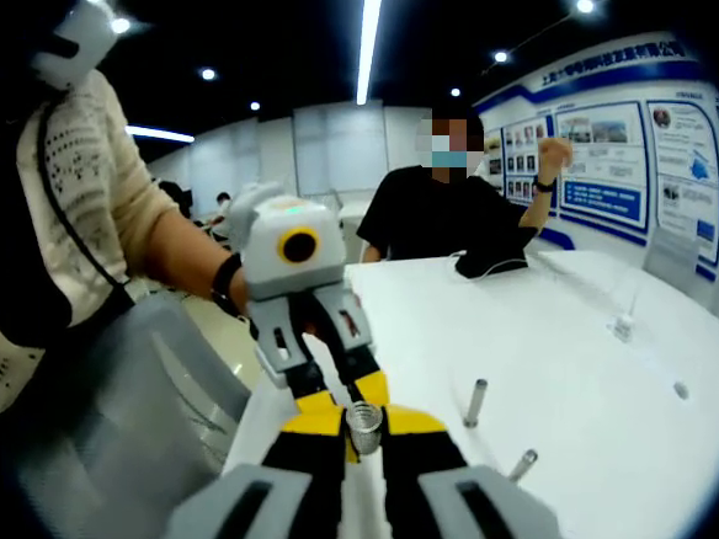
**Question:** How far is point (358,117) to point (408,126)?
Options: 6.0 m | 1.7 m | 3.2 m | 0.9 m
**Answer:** 0.9 m

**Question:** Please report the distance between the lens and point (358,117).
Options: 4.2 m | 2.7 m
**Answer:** 4.2 m

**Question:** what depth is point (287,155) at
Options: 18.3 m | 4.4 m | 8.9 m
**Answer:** 4.4 m

